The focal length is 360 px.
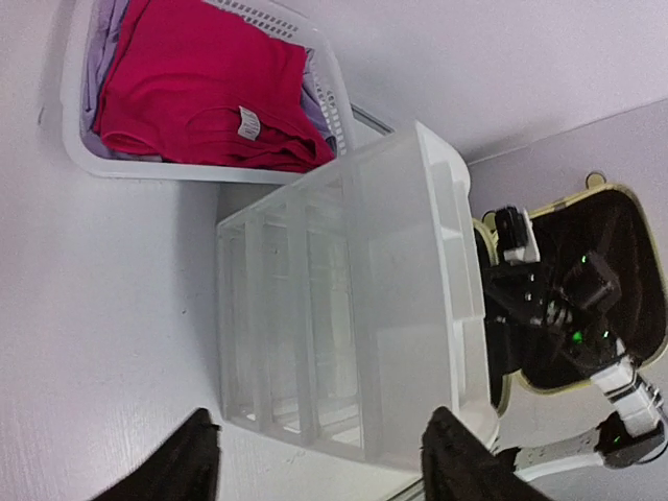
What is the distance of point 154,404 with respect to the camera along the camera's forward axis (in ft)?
0.977

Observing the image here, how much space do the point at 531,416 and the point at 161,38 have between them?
1.053m

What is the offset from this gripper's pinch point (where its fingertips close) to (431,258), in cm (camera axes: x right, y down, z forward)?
(6.5, -4.5, 11.5)

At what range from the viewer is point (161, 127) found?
276 millimetres

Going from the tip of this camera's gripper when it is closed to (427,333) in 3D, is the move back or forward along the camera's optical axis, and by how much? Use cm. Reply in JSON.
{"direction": "forward", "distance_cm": 10.7}

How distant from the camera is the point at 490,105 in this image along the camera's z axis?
27.69 inches

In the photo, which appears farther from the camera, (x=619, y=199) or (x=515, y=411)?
(x=515, y=411)

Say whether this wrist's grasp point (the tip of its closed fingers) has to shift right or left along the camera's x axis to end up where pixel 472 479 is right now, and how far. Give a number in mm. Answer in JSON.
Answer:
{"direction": "right", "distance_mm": 33}

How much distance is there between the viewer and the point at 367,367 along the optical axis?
22.4 cm

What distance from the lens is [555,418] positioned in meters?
0.693

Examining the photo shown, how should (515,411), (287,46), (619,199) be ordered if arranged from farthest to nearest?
(515,411) > (619,199) > (287,46)

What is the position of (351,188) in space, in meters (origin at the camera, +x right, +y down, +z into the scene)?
(0.018, -0.040, 0.248)

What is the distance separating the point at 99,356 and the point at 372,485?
1.467 ft

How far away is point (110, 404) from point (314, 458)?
0.901ft

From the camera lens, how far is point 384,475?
1.642ft

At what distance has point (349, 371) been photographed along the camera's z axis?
9.94 inches

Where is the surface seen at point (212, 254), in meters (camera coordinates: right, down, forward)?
(-0.126, 0.010, 0.385)

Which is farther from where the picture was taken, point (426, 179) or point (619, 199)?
point (619, 199)

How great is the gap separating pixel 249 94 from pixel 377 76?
0.338 m

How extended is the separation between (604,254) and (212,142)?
782 millimetres

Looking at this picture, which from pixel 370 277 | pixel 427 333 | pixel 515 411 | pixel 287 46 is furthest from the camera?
pixel 515 411

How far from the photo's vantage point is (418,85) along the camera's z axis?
0.640 metres

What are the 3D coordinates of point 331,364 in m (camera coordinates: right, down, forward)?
(0.005, 0.093, 0.269)

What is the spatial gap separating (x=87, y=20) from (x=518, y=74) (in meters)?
0.716

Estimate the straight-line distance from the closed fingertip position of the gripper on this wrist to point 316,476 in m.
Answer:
0.410

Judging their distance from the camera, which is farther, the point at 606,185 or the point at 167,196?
the point at 606,185

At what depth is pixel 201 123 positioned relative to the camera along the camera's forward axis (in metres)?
0.320
